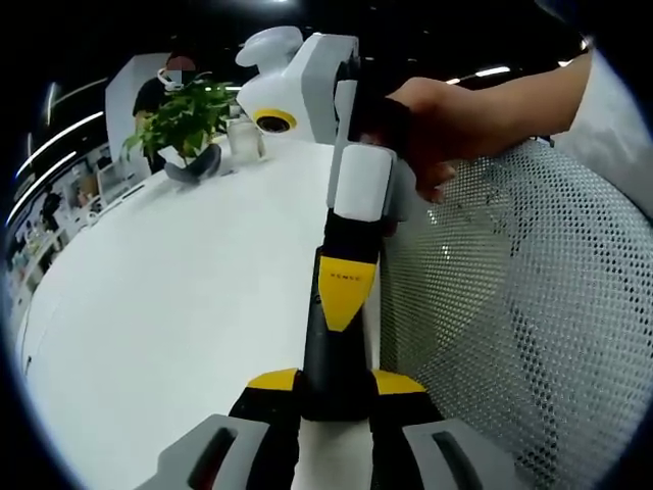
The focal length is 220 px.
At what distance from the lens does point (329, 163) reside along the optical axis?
0.486 m

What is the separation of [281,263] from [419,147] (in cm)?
16.0

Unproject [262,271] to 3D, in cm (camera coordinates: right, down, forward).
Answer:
(-7.3, 0.8, 20.0)

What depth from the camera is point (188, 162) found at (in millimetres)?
467

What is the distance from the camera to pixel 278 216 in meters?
0.281

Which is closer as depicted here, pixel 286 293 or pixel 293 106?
pixel 293 106

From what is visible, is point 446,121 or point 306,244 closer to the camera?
point 446,121

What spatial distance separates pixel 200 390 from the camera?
0.107 metres

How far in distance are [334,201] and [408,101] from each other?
75mm

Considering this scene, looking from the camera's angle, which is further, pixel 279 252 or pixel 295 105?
pixel 279 252

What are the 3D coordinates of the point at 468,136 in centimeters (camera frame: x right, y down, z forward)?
(8.0, -7.8, 9.8)

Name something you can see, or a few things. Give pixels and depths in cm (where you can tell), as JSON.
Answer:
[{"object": "slim black remote control", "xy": [334, 353], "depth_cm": 11.7}, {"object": "white table", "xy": [174, 286], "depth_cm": 18.1}, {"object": "clear glass", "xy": [245, 138]}, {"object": "potted green plant", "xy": [189, 118], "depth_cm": 37.2}, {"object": "person", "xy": [168, 82]}]

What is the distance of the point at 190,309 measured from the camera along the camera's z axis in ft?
0.523

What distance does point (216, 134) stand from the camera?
19.78 inches

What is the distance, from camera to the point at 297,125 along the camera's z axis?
12.7 cm

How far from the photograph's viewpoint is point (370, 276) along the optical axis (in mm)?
108

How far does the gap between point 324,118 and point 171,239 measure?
0.279 metres

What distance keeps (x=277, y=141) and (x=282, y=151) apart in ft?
0.983
